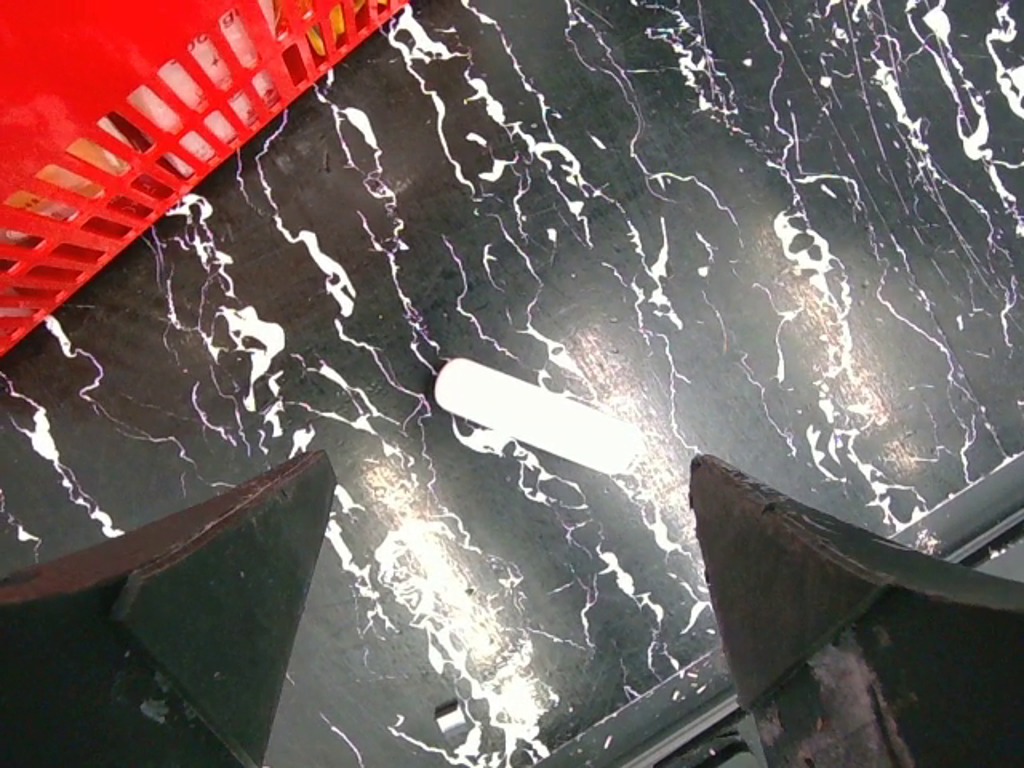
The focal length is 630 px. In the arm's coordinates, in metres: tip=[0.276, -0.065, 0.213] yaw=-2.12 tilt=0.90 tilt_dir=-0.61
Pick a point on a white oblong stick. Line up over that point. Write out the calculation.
White oblong stick: pixel (477, 392)
Where the gripper would land: (482, 434)
Gap right in the picture ≈ -0.004 m
Gap up in the picture ≈ 0.022 m
Picture right, in the arm's axes = (cos(yaw), sin(yaw)) = (cos(-2.12), sin(-2.12)) = (-0.522, -0.853)
Picture up, in the arm's axes = (-sin(yaw), cos(yaw)) = (0.853, -0.522)
Move = gap right * picture right + gap up * picture up = -0.004 * (-0.522, -0.853) + 0.022 * (0.853, -0.522) = (0.021, -0.008) m
Goal = tip + move = (0.276, -0.065) + (0.021, -0.008) = (0.297, -0.073) m
Distance to move = sqrt(0.021^2 + (-0.008)^2) = 0.022 m
Already lined up (within 0.02 m)? 0.022 >= 0.02, so no
